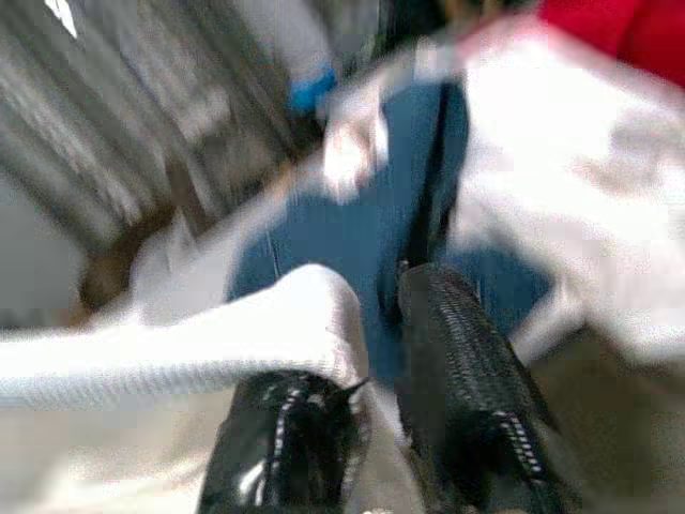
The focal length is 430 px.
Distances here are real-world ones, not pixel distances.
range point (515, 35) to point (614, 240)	23 centimeters.
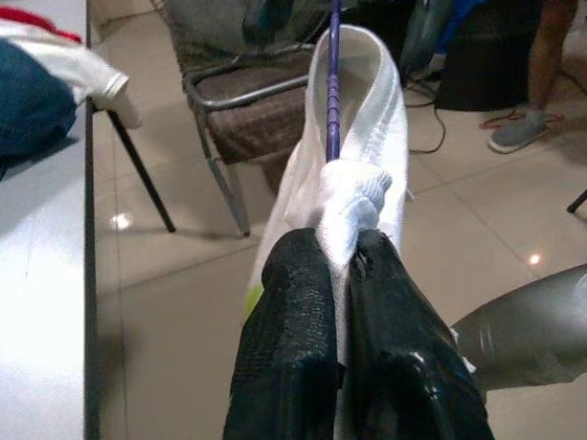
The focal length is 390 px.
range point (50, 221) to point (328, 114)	30 centimeters.
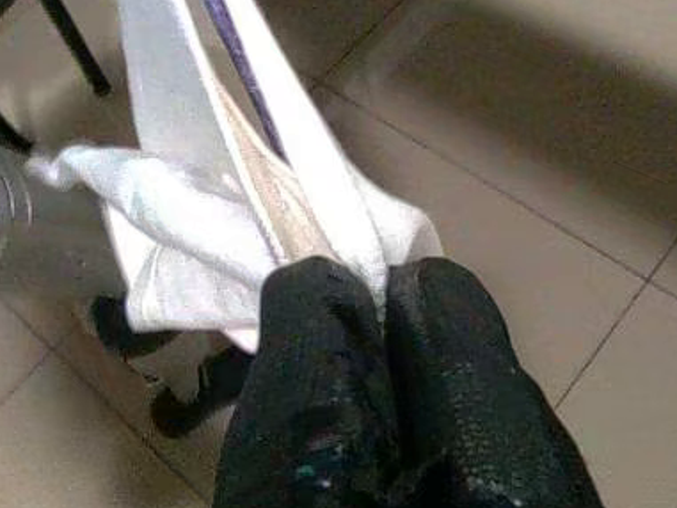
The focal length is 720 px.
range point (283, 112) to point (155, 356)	59 centimeters.
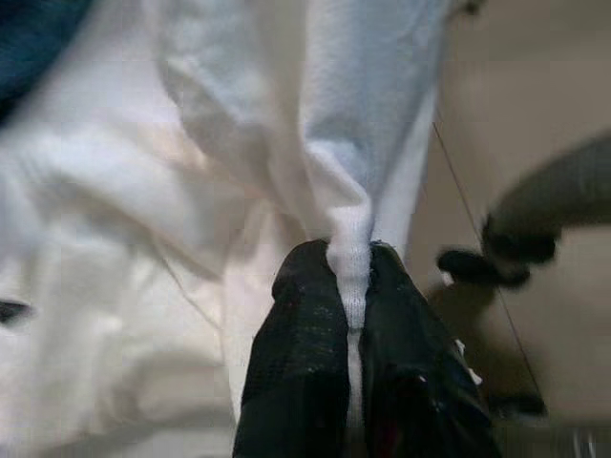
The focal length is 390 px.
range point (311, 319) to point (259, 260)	6 centimeters.
